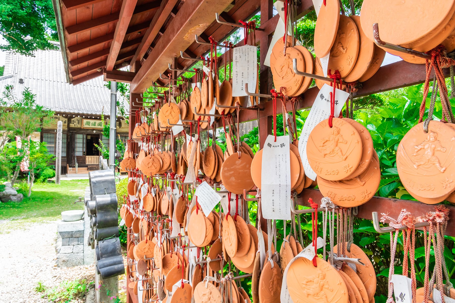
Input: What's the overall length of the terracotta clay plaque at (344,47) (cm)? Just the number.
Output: 9.6
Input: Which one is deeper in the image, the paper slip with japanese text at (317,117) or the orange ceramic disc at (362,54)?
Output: paper slip with japanese text
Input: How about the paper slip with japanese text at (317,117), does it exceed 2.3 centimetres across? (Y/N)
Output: Y
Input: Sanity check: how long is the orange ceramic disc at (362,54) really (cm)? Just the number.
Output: 9.5
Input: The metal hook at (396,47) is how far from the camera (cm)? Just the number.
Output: 43.8
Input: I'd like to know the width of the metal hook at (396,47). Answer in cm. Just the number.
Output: 0.7
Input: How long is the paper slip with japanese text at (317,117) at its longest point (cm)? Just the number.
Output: 16.0
